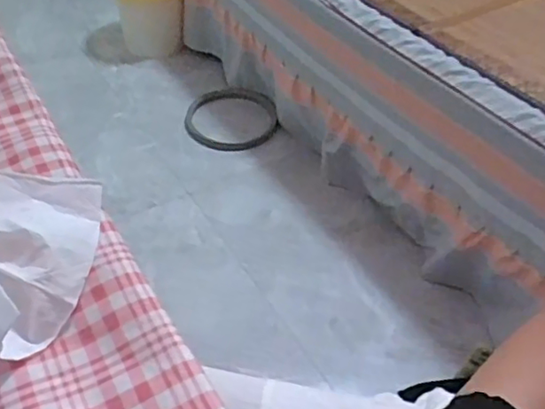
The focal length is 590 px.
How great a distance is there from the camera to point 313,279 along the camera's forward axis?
1269 mm

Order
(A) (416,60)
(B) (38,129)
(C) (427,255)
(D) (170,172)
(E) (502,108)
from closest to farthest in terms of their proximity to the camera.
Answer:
(B) (38,129) → (E) (502,108) → (A) (416,60) → (C) (427,255) → (D) (170,172)

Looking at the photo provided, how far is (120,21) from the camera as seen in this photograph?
6.590ft

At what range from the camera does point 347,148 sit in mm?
1405

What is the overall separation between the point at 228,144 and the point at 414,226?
1.856 feet

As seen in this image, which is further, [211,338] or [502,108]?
[211,338]

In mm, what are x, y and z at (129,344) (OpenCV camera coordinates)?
(-69, 67, 279)

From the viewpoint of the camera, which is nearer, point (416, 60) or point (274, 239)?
point (416, 60)

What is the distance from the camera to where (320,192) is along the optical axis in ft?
4.69

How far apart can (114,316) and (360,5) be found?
1109mm

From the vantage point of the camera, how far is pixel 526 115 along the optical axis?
3.195 feet

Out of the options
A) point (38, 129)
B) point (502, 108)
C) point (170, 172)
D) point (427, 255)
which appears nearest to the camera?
point (38, 129)

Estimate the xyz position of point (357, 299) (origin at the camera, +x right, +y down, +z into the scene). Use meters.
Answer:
(0.174, 0.196, 1.242)

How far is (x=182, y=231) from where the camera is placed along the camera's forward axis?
1.35 m

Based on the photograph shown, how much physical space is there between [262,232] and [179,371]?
1.08m

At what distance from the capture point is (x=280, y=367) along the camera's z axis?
1130 millimetres

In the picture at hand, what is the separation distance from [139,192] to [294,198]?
1.263 ft

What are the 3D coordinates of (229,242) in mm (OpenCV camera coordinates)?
(-99, 86, 1329)

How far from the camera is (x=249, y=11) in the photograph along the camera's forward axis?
158.5cm

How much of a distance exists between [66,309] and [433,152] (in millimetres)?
975

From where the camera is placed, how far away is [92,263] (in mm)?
301

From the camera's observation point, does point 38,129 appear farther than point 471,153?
No

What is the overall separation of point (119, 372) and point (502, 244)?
0.95m
